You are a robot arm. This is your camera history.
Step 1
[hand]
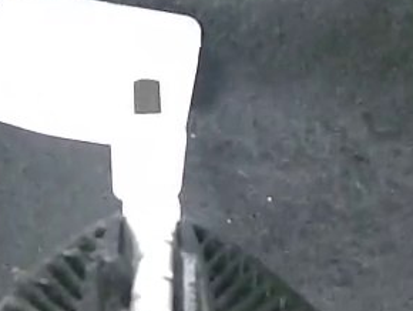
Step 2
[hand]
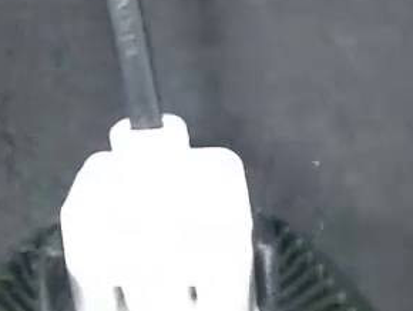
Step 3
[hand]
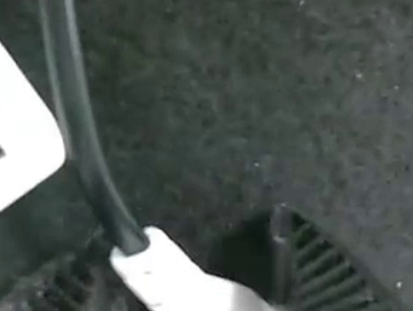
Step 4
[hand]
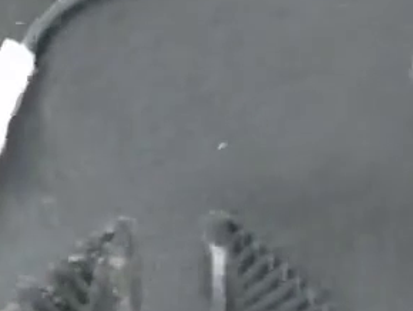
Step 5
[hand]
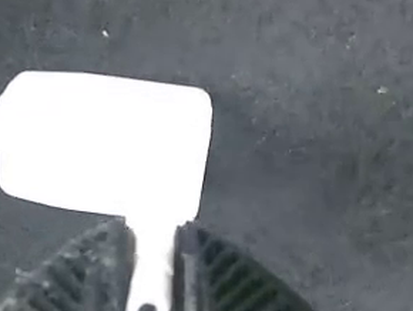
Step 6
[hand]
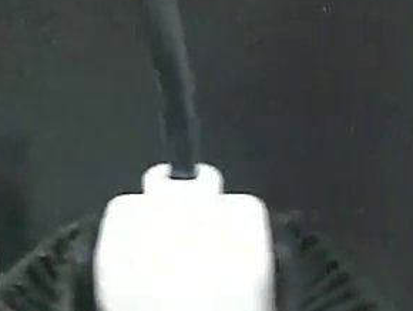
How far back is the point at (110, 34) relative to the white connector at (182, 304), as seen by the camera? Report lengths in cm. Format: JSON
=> {"result_cm": 7.7}
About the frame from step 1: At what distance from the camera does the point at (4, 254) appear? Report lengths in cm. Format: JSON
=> {"result_cm": 20.0}
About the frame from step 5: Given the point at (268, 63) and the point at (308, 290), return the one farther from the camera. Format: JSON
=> {"result": "point at (308, 290)"}
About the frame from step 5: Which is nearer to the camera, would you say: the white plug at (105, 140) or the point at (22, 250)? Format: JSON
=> {"result": "white plug at (105, 140)"}
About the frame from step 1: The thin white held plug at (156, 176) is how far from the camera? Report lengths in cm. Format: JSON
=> {"result_cm": 13.3}
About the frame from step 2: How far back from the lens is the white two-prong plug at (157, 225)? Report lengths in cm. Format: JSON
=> {"result_cm": 11.1}
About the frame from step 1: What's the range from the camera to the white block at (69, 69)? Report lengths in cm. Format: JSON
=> {"result_cm": 13.6}
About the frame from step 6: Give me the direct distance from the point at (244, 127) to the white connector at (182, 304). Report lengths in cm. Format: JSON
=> {"result_cm": 9.5}
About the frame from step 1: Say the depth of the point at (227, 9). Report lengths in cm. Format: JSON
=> {"result_cm": 15.3}
